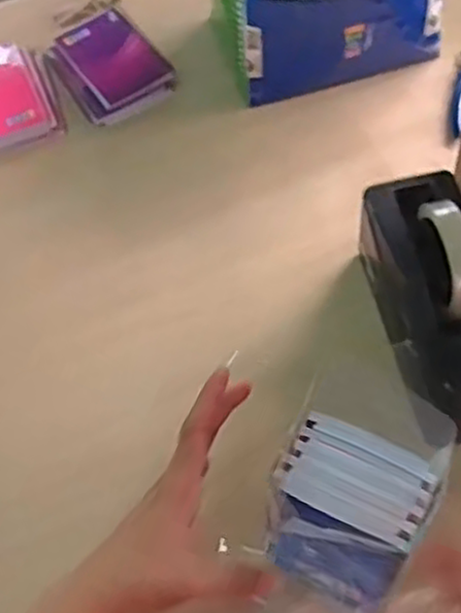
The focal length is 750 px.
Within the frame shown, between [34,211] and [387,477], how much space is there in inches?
18.66

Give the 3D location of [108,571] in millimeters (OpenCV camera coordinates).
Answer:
(-68, 149, 426)

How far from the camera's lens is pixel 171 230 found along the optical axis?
2.418 feet

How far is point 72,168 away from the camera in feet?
2.585

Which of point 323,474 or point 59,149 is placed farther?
point 59,149

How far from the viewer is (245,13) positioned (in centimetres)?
71.9

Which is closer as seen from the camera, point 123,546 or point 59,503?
point 123,546

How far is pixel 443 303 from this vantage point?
0.573 meters

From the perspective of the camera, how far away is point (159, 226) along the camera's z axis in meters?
0.741

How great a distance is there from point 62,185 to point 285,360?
0.996 ft

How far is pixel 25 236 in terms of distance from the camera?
75.1 cm

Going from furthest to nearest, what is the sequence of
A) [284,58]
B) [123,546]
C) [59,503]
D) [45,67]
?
[45,67], [284,58], [59,503], [123,546]

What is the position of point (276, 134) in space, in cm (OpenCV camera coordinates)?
(4.9, -18.1, 79.3)

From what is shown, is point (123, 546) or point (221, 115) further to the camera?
point (221, 115)

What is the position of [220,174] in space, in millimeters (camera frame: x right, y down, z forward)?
(-10, -134, 767)

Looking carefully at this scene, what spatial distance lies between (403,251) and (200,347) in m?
0.197

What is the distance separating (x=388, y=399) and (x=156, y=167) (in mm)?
339

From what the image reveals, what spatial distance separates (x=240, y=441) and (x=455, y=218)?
0.246 meters

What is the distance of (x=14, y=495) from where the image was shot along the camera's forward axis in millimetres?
624

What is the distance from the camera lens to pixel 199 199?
0.753 metres

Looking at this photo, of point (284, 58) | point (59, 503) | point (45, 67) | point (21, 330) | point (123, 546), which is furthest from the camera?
point (45, 67)

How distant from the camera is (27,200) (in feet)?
2.545

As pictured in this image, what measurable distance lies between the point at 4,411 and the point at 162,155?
12.06 inches
